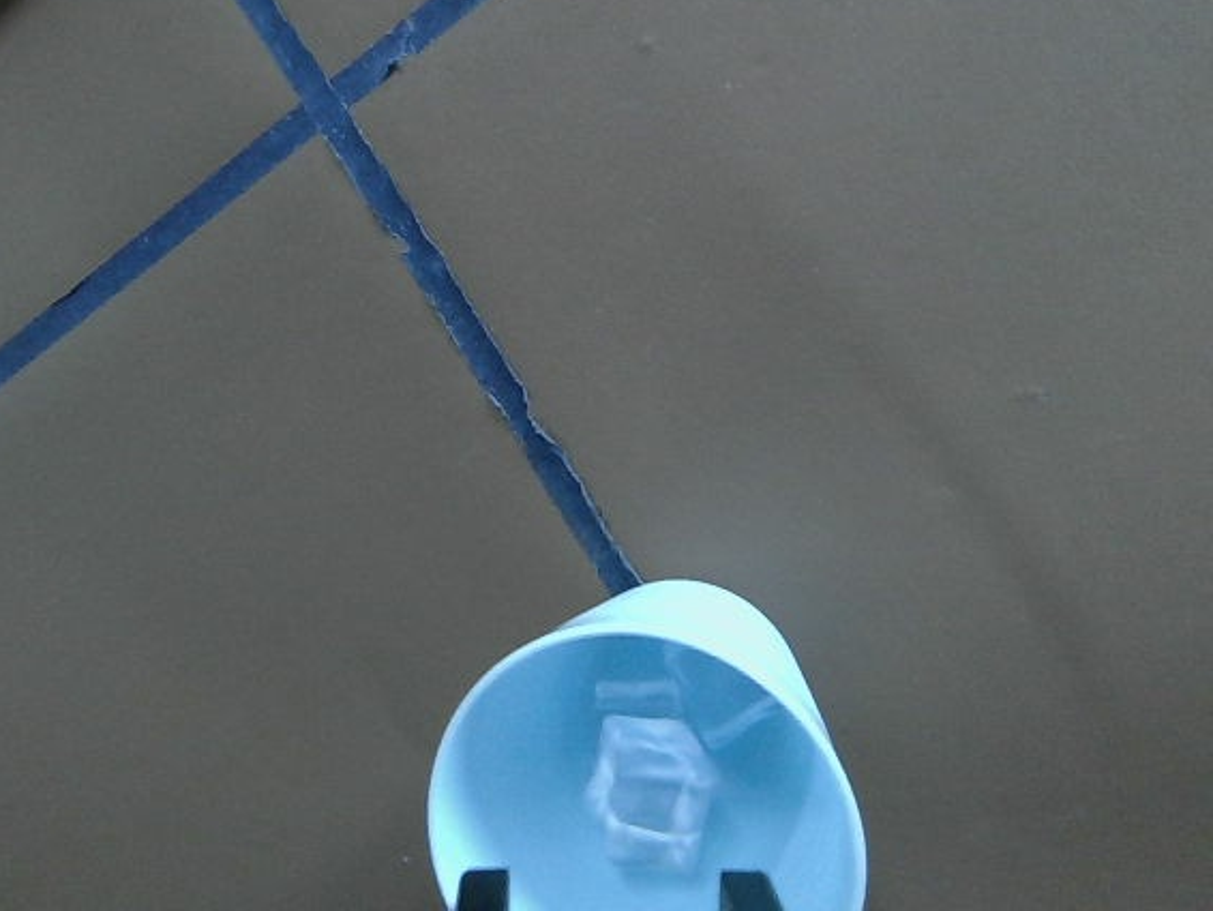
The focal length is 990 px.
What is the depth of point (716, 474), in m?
0.249
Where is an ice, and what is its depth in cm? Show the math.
Location: (648, 794)
Edge pixels: (633, 864), (667, 718)
Apparent size = sqrt((667 - 633)^2 + (864 - 718)^2) = 150 px
Actual size ≈ 3.4 cm
Distance from the camera = focal length * actual size / apparent size = 990 * 3.4 / 150 = 22.4 cm
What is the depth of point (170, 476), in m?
0.287
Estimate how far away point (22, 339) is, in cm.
29.8
